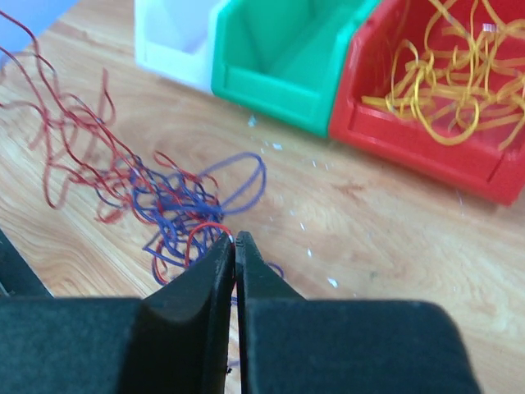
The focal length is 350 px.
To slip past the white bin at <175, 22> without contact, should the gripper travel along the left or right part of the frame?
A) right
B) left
A) right
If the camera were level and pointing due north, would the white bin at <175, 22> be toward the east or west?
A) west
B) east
A) west
